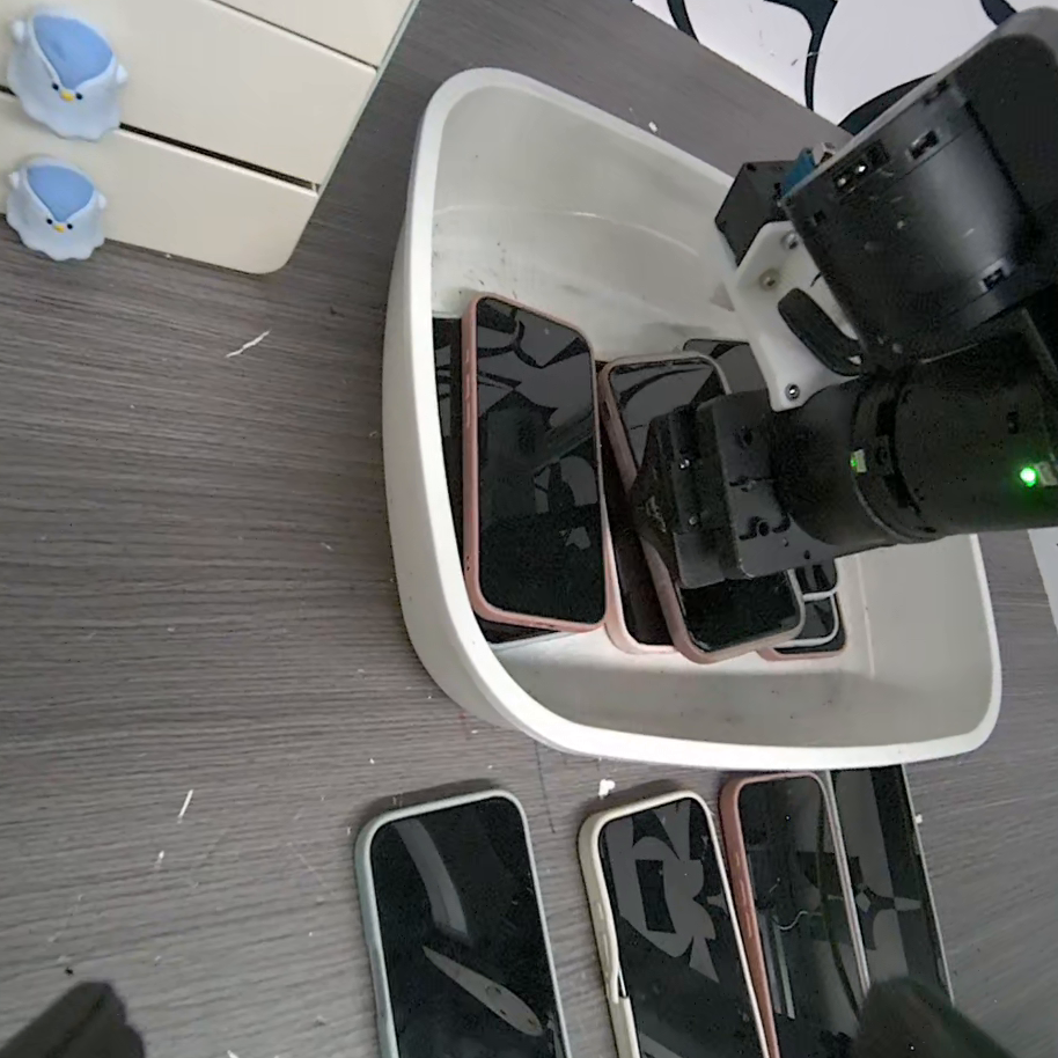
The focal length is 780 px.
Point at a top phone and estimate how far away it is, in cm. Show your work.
Pixel: (535, 535)
Edge pixels: (531, 311), (536, 627)
Span in the image = √((536 − 531)² + (627 − 311)²) = 316 px
Real span ≈ 15.0 cm
Distance = focal length × real span ÷ span in the image = 780 × 15.0 ÷ 316 = 37.0 cm
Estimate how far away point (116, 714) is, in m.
0.259
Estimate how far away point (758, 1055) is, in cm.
35.3
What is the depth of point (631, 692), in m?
0.378
